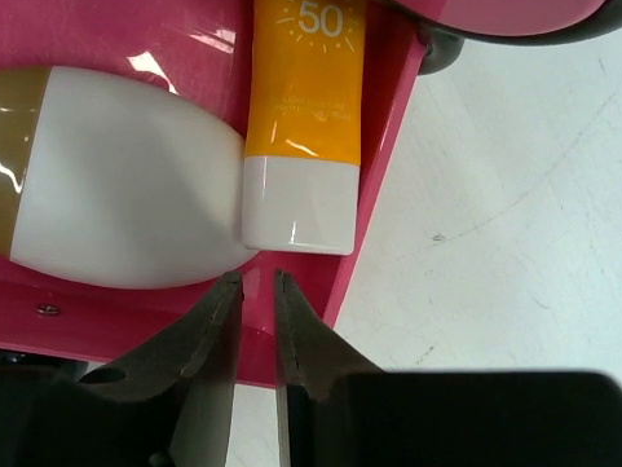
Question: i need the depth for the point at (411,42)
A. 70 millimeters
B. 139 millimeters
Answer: B. 139 millimeters

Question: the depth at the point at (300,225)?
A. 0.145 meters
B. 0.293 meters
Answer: A. 0.145 meters

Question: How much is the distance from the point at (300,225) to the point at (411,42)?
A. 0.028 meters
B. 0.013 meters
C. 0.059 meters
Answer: C. 0.059 meters

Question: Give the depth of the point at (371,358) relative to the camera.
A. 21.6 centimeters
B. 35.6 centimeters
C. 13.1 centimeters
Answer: A. 21.6 centimeters

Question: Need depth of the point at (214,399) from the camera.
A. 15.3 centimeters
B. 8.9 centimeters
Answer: B. 8.9 centimeters

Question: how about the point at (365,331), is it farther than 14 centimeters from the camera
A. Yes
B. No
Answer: A. Yes

